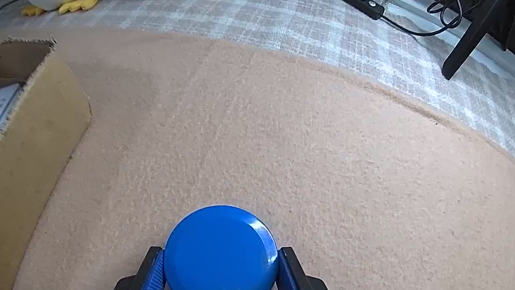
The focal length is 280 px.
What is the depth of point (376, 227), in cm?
13.5
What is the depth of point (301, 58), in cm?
18.7
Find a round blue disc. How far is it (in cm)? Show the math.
Pixel: (219, 256)
Opposite edges: (164, 263), (276, 259)
Size in pixels = √((276 − 164)² + (263 − 259)²) = 112 px
Actual size ≈ 4.7 cm
Depth = focal length × actual size / size in pixels = 280 × 4.7 / 112 = 11.8 cm
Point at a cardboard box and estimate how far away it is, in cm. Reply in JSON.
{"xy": [16, 177], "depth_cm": 11.3}
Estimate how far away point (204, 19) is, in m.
0.217
